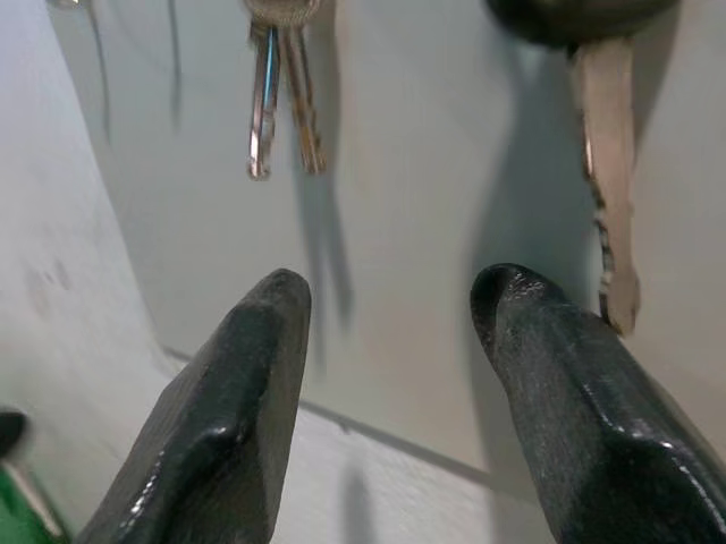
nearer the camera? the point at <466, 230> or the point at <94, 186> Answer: the point at <466, 230>
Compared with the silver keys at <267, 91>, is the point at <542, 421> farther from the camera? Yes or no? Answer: no
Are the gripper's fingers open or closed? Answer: Open
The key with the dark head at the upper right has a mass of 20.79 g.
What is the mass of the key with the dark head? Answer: The key with the dark head has a mass of 20.79 g.
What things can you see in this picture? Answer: Keys, a pale board, a wall, gripper fingers, something green
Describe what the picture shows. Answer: Two dark gripper fingers point toward metal keys hanging in front of a pale board on a white wall.
